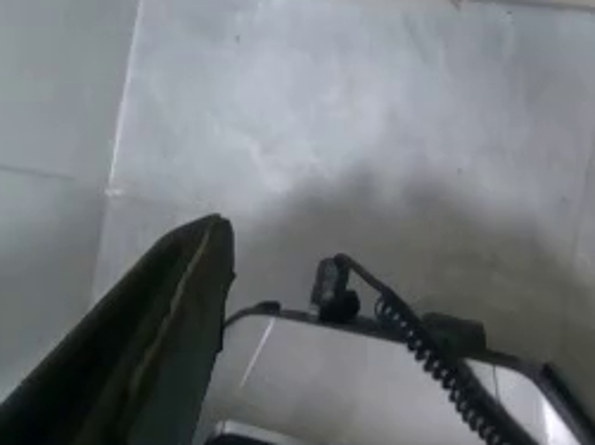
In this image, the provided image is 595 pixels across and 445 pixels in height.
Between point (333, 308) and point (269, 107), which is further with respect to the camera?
point (269, 107)

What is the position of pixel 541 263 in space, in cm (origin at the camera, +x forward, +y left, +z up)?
(75.4, -24.4, -4.1)

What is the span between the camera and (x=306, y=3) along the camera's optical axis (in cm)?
89.1

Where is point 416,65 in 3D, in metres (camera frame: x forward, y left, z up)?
(0.829, -0.127, 0.167)

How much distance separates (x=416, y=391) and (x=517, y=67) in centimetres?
38.6

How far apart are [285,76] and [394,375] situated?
0.446m

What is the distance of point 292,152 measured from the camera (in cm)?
89.6

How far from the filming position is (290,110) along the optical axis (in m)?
0.898

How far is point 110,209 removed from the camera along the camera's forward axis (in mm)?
1011

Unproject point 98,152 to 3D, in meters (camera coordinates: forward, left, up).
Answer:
(0.996, 0.225, 0.081)

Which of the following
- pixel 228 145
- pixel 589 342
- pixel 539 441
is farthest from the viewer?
pixel 228 145

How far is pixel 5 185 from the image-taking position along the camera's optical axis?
0.903 metres

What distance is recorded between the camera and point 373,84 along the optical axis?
852 mm

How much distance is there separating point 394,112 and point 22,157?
0.396 m

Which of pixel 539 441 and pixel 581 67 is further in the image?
pixel 581 67

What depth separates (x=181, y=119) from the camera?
962 millimetres

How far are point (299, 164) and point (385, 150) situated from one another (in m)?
0.102

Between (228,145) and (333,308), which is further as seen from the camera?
(228,145)

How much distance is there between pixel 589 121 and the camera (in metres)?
0.738

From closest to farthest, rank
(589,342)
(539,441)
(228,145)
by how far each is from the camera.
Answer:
(539,441), (589,342), (228,145)

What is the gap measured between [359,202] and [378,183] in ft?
0.098

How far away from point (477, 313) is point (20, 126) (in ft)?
1.693

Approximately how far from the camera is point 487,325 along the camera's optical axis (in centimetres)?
77.9
